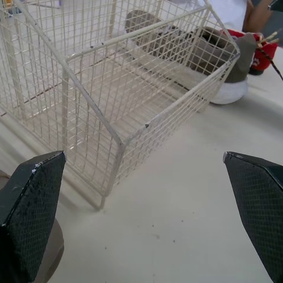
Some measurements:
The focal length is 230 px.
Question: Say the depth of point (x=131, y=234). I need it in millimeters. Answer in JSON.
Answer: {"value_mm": 230}

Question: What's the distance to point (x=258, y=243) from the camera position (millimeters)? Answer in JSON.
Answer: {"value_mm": 79}

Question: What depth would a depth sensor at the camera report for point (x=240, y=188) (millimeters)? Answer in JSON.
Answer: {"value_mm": 92}

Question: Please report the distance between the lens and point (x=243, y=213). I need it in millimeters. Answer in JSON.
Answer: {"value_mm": 90}

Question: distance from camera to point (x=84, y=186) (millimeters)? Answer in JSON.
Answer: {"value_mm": 255}

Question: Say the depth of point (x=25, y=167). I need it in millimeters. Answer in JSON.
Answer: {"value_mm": 72}

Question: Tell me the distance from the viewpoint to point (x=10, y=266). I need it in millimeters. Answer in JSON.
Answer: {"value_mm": 57}

